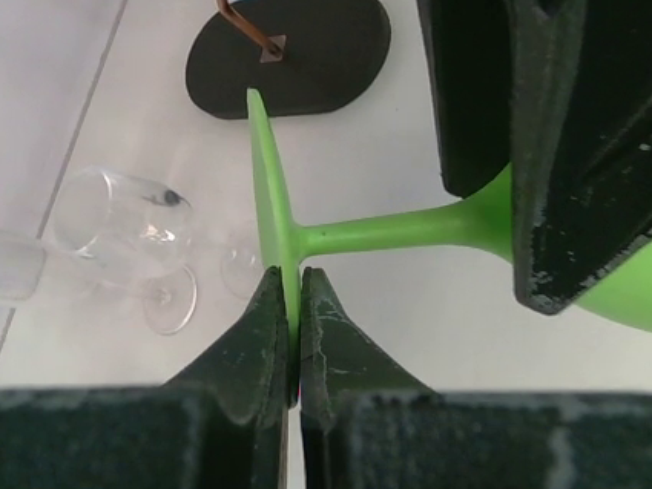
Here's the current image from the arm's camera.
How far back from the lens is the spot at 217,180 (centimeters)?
~56.4 cm
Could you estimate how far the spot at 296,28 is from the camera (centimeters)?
~52.4 cm
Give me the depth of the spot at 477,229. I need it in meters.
~0.143 m
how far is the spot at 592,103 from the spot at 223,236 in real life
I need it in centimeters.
~47.2 cm
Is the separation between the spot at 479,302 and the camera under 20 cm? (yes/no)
No
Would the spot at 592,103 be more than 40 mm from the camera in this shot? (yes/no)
Yes
